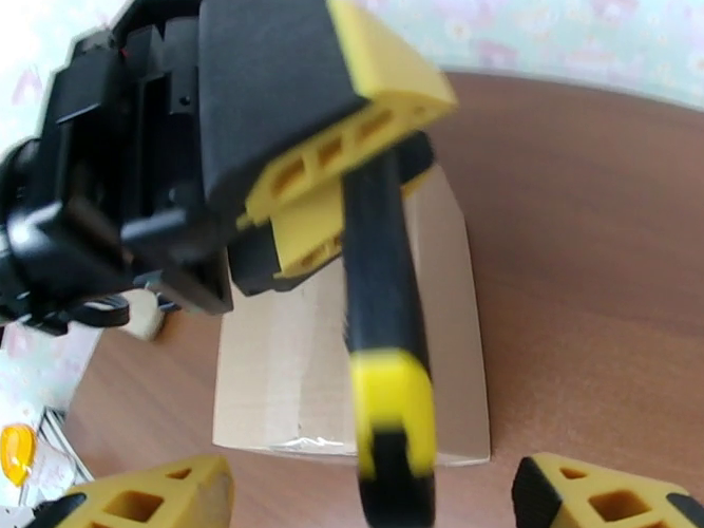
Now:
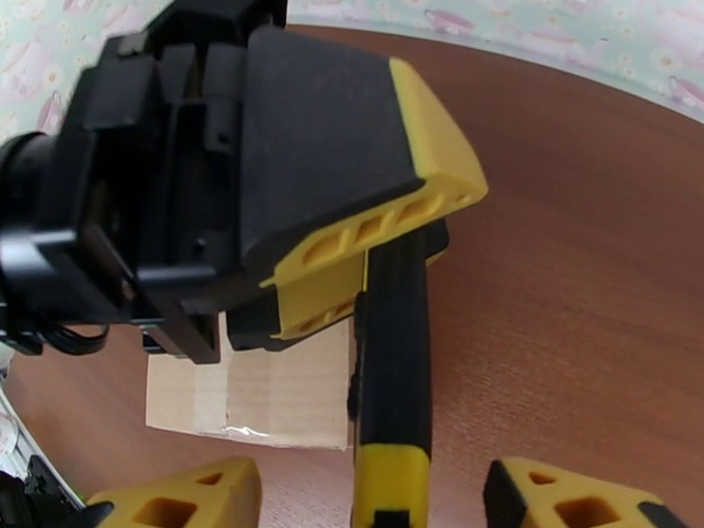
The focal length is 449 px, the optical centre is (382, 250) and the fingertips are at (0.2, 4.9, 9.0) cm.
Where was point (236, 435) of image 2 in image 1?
[309, 446]
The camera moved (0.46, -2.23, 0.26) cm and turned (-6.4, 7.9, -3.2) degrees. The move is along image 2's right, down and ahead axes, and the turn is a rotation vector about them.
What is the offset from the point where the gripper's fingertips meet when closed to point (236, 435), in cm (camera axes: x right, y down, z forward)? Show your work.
In image 1: (309, 446)
Lens distortion: too large to triangulate
Depth by eye ≈ 20.6 cm
Right of the camera ≈ -7.5 cm
Down from the camera ≈ 9.5 cm
From the fingertips = (right, down, depth) − fingertips = (-7.5, 9.5, 20.6) − (0.2, 4.9, 9.0) = (-7.7, 4.6, 11.6) cm
Between the fingers? no
